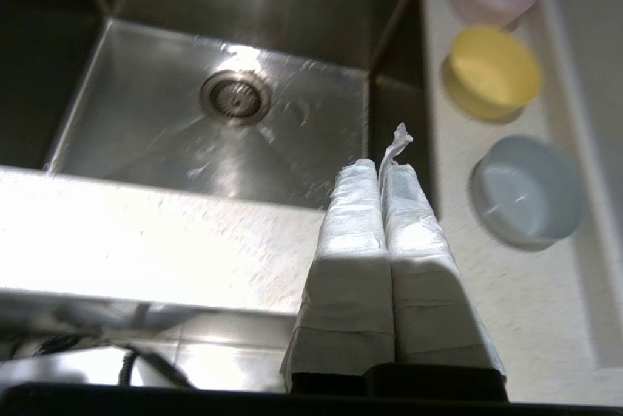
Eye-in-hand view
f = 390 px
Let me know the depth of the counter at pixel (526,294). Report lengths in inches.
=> 15.0 inches from the camera.
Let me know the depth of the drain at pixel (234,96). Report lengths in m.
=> I'd estimate 0.666 metres.
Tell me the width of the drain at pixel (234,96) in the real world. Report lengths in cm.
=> It's about 11.3 centimetres across.
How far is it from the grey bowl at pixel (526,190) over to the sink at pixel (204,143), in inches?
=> It comes to 18.5 inches.
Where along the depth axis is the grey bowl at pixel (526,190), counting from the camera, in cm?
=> It's about 42.8 centimetres away.
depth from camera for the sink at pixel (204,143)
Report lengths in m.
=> Close to 0.620 metres.
